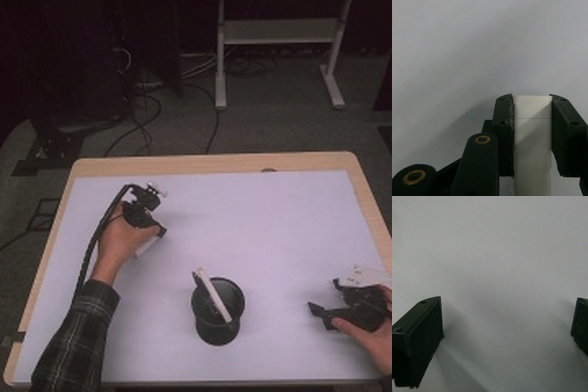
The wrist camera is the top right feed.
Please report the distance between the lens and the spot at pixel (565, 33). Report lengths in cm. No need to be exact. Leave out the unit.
14
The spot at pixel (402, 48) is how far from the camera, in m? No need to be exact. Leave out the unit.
0.15
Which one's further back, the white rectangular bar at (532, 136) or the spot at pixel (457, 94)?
spot at pixel (457, 94)
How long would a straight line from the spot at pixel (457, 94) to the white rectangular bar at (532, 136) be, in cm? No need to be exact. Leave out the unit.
7
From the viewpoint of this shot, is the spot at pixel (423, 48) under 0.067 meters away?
Nope.
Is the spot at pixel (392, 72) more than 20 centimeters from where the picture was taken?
Nope.
